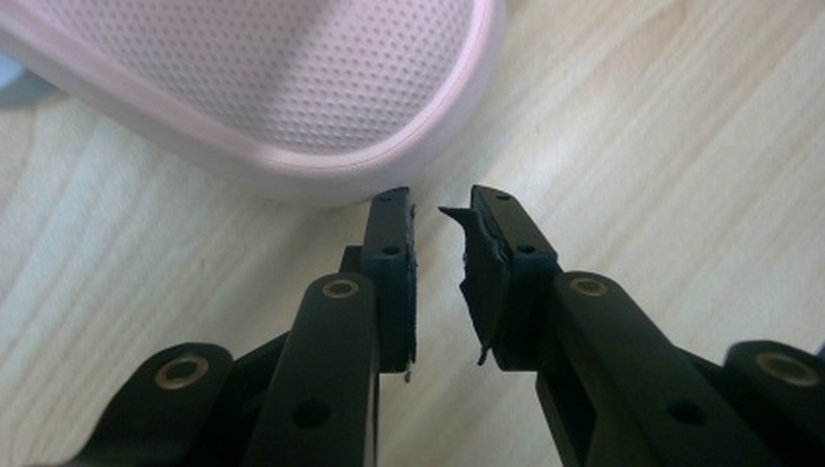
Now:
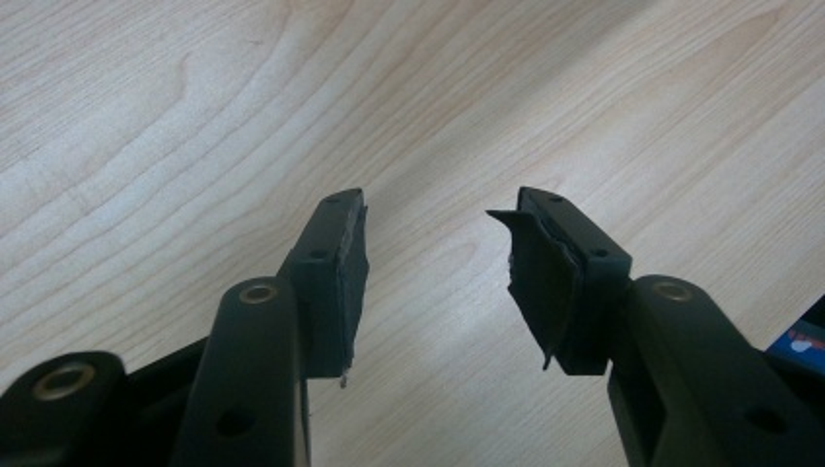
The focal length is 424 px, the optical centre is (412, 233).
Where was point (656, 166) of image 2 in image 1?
hidden
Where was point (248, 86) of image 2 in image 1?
out of view
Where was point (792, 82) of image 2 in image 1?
[718, 104]
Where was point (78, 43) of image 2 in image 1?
out of view
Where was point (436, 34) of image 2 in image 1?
[173, 158]
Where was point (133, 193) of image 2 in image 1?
out of view
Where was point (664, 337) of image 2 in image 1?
on the gripper
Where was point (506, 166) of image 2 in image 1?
hidden
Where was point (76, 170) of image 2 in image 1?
out of view
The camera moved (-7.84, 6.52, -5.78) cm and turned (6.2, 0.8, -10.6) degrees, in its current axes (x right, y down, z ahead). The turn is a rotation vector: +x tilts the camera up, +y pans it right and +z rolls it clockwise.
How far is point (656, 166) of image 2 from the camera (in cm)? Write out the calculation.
Same point in image 1: hidden, so can't triangulate
Depth: about 19.4 cm
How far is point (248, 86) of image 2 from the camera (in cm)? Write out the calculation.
Same point in image 1: out of view, so can't triangulate
Depth: about 17.2 cm
